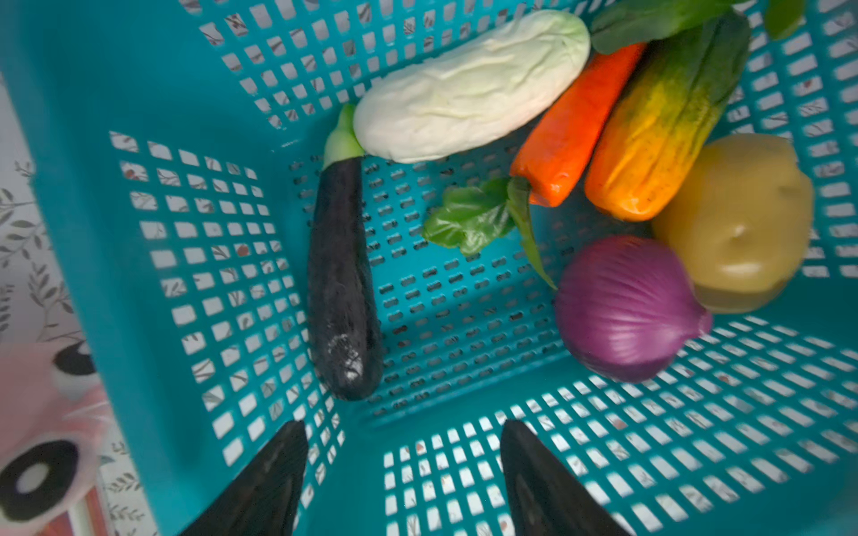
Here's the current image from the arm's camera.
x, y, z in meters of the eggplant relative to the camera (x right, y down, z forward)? (-0.034, 0.007, 0.163)
